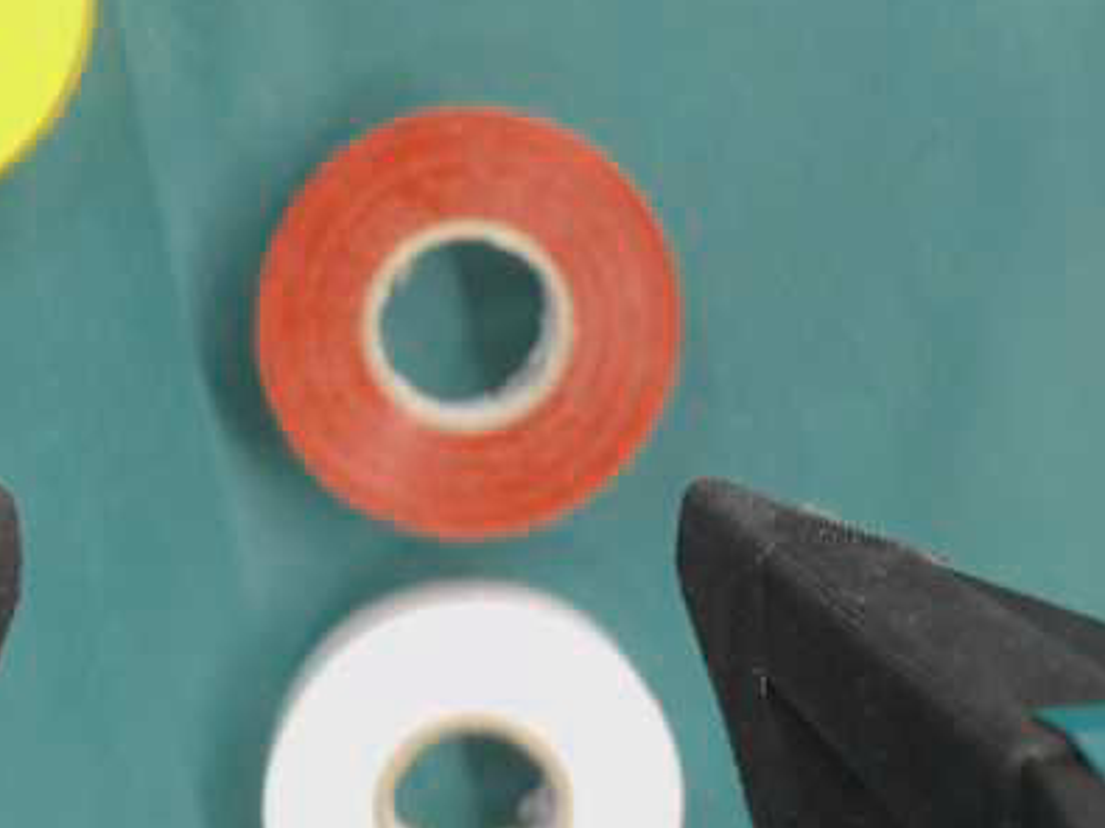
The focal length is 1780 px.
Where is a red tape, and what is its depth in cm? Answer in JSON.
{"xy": [502, 462], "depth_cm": 31.6}
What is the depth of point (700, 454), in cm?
33.6
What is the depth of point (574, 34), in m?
0.322
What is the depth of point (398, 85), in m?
0.322
